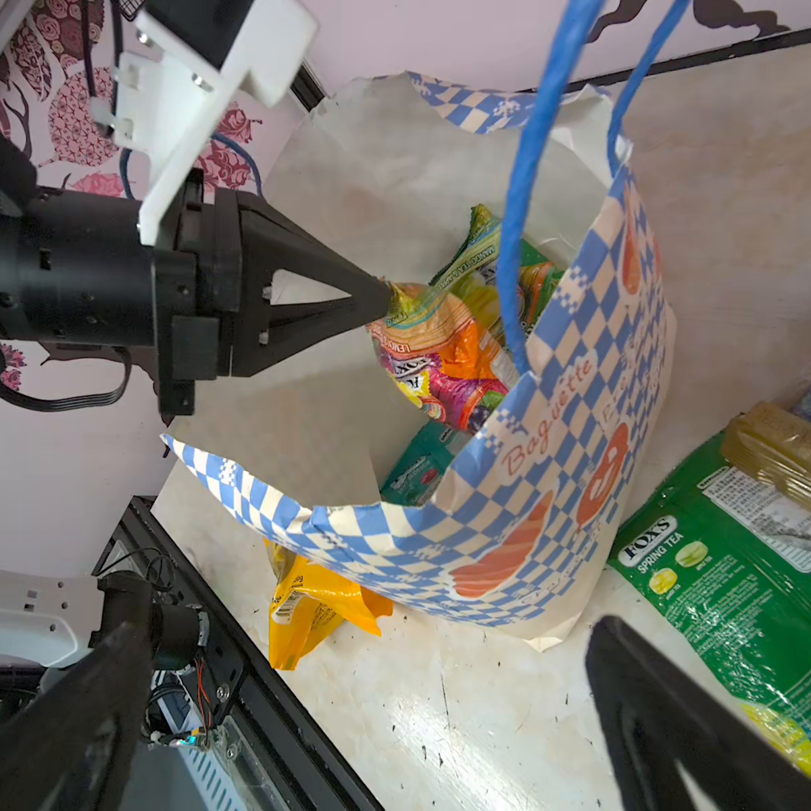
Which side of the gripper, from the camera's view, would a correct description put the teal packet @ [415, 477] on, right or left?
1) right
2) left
1) right
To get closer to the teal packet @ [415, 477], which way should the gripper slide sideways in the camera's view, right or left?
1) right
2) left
1) right
